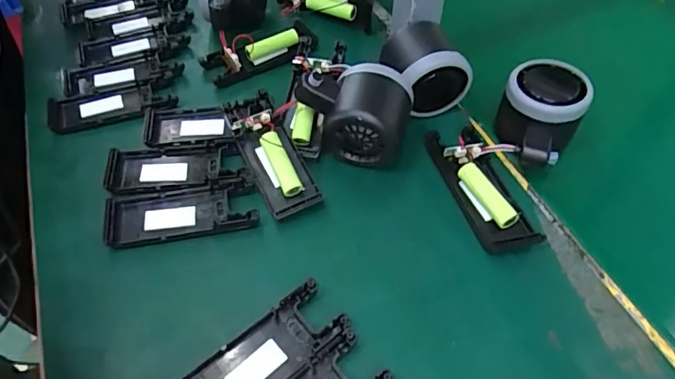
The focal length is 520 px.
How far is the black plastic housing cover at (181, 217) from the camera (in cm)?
36.3
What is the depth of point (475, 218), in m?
0.353
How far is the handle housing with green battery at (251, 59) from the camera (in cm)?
46.2
